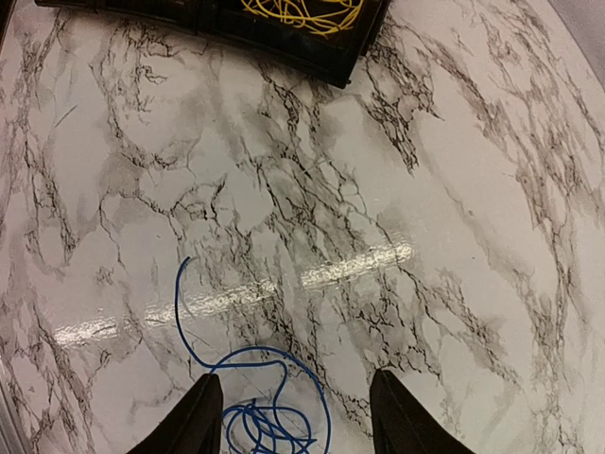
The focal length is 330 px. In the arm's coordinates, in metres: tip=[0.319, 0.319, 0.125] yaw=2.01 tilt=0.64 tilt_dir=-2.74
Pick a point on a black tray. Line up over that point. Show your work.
Black tray: at (326, 59)
Spot straight below the gripper: (292, 336)
Offset right in the image ≈ 0.024 m
Offset up in the image ≈ 0.176 m
Image right, in the arm's axes = (cos(yaw), sin(yaw)) = (cos(2.01), sin(2.01)) = (-0.425, 0.905)
Image up, in the arm's axes = (-sin(yaw), cos(yaw)) = (-0.905, -0.425)
Move = offset right × image right + offset up × image up = 0.024 × (-0.425, 0.905) + 0.176 × (-0.905, -0.425) = (-0.169, -0.053) m
Target = tip + move = (0.319, 0.319) + (-0.169, -0.053) = (0.150, 0.266) m
Distance to move = √((-0.169)² + (-0.053)²) = 0.177 m
Lined up to begin with (within 0.02 m)? 0.177 ≥ 0.02, so no
